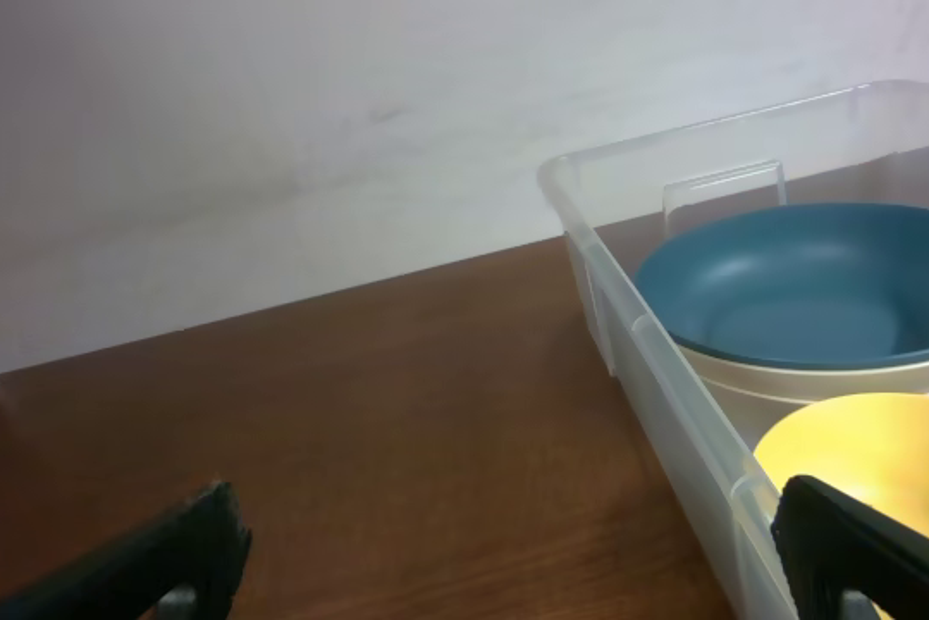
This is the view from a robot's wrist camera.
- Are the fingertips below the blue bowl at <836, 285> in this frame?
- yes
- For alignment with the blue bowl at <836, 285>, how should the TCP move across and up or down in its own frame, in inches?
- 9 in right, 3 in down
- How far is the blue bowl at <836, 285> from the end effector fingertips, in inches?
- 14 in
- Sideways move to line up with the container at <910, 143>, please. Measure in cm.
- 28 cm right
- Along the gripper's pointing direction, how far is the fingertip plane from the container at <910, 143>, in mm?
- 342 mm
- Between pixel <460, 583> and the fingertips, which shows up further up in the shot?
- the fingertips
